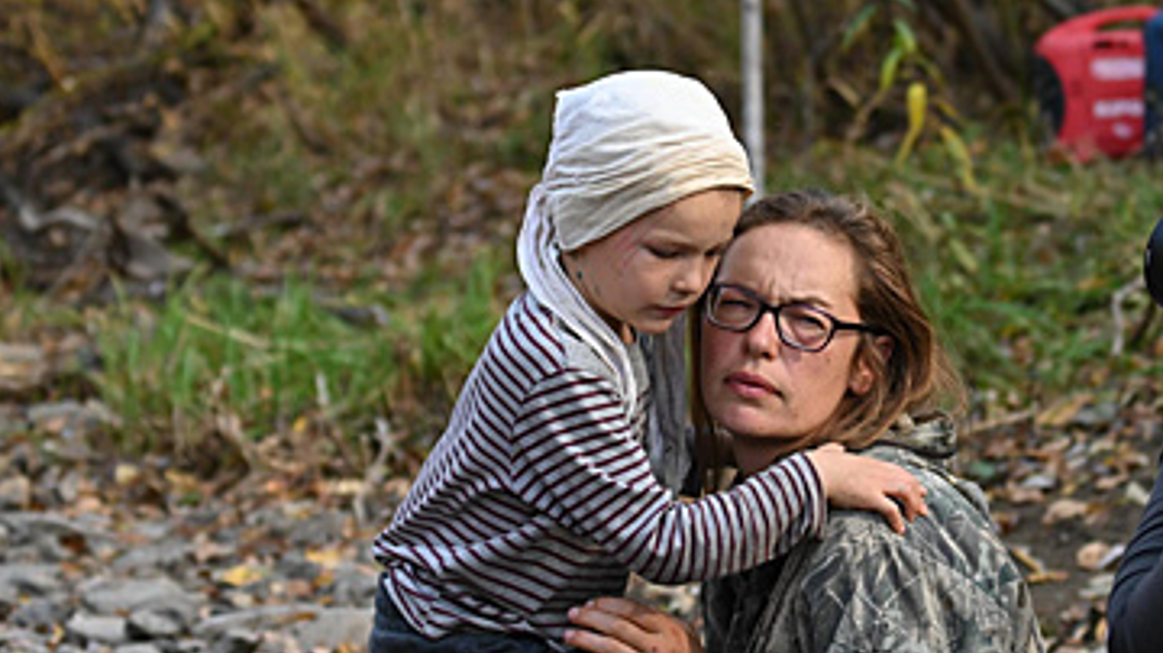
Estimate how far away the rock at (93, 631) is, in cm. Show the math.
Opposite edges: (65, 625), (127, 632)
Physical size ≈ 15.0 cm
Size in the image = sqrt((127 - 65)^2 + (632 - 625)^2) = 62 px
Focal length ≈ 2200 px
Distance from the camera = focal length * physical size / size in the image = 2200 * 15.0 / 62 = 532.3 cm
